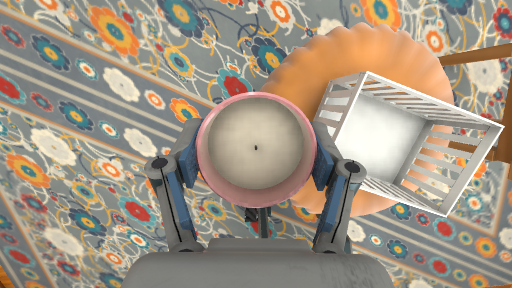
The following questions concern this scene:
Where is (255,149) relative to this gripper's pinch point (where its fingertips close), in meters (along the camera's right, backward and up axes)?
(0.000, 0.010, -0.007)

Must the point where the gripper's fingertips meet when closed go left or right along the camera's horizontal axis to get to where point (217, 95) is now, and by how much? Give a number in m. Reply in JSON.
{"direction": "left", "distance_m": 0.158}

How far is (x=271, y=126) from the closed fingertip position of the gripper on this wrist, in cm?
1.5

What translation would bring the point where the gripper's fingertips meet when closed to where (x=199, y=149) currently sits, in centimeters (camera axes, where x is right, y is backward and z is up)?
(-3.4, 2.3, -0.6)

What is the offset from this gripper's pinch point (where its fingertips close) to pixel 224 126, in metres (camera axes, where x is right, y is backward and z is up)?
(-0.022, 0.006, 0.009)

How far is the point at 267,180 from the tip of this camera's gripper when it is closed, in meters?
0.032

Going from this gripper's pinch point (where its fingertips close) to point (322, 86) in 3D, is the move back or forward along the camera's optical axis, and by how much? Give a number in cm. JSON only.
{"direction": "forward", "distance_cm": 19.7}

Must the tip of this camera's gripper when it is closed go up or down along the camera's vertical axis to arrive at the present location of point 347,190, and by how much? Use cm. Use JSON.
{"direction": "down", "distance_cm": 2.4}

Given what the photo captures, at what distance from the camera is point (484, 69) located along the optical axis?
2.495 ft

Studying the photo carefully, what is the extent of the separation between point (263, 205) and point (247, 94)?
2.79 inches

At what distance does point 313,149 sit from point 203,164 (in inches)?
2.70

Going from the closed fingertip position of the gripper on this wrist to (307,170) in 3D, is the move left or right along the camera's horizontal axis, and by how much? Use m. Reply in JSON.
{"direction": "right", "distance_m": 0.032}

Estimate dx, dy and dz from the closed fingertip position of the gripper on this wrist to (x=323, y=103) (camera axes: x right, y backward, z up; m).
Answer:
(0.115, -0.187, 0.066)

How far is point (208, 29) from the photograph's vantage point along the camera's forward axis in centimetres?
71.4

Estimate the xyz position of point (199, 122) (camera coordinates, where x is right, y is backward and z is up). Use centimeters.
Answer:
(-3.8, -12.9, 1.5)

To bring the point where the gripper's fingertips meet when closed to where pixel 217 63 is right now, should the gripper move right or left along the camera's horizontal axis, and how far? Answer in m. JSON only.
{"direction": "left", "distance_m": 0.152}

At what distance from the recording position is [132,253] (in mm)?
981

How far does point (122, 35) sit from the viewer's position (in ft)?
2.351

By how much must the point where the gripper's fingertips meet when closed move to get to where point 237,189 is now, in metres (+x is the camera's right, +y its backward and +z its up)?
(-0.013, -0.001, -0.036)

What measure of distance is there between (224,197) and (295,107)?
0.233 ft
